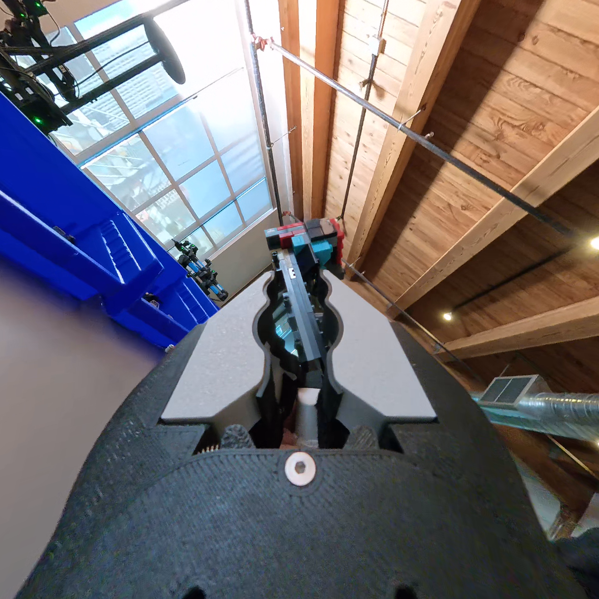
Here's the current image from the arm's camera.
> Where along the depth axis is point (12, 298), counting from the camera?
approx. 0.228 meters
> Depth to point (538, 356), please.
approx. 3.344 meters
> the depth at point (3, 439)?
approx. 0.138 meters
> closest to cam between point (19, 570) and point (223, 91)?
point (19, 570)
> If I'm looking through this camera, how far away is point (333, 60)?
approx. 2.645 meters
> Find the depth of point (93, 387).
approx. 0.226 meters
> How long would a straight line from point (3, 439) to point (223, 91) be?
approx. 3.620 meters
